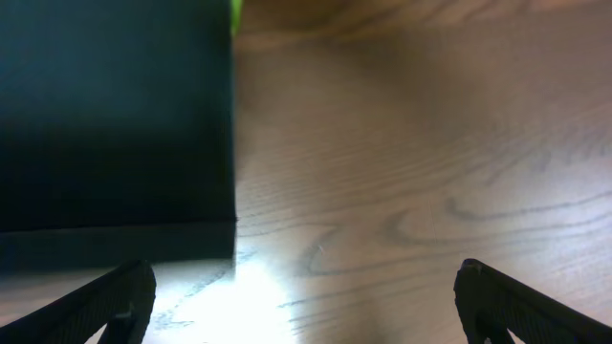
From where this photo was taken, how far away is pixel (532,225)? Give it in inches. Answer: around 14.4 in
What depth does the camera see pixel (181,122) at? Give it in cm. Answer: around 27.4 cm
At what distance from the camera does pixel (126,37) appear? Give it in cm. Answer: around 25.7 cm
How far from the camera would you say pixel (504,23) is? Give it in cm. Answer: around 32.8 cm
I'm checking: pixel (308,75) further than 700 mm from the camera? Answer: no
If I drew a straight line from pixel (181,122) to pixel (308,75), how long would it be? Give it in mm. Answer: around 124 mm
